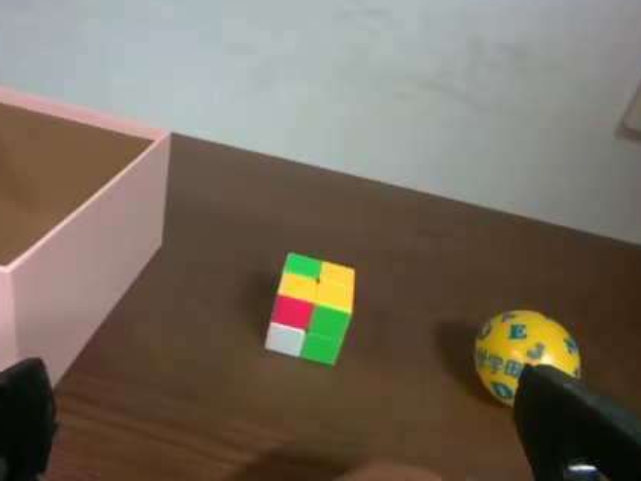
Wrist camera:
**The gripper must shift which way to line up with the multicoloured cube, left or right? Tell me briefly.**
From what I can see, right.

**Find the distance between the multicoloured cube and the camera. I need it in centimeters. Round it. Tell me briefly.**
Close to 32 cm.

